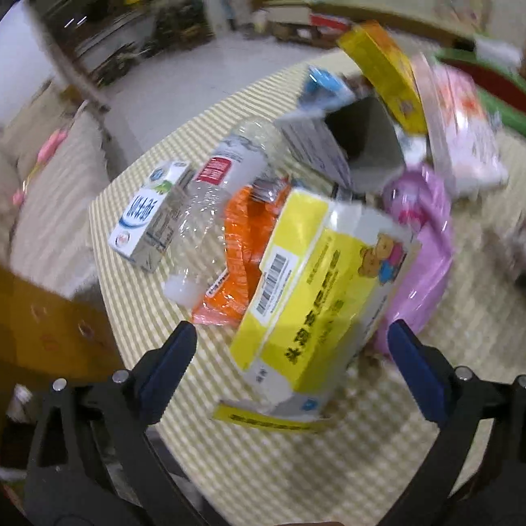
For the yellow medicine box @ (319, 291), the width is 7.1 cm.
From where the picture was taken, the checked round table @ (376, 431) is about 13.9 cm away.
